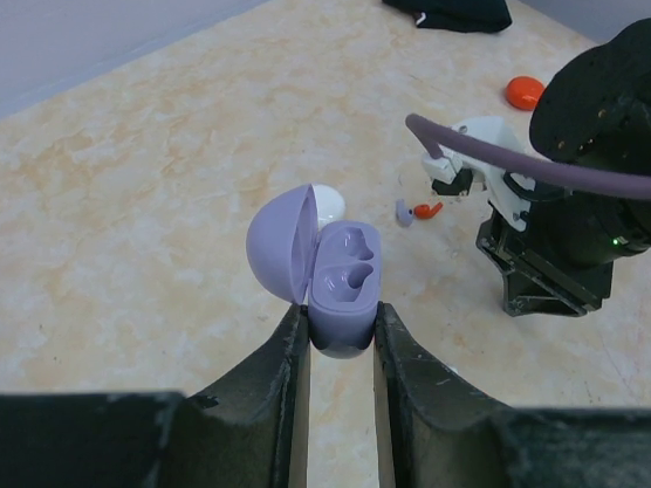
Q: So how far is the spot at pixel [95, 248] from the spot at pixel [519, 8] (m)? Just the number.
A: 0.673
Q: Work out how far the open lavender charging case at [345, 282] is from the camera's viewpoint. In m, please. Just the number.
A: 0.135
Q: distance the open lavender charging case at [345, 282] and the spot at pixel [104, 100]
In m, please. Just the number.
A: 0.494
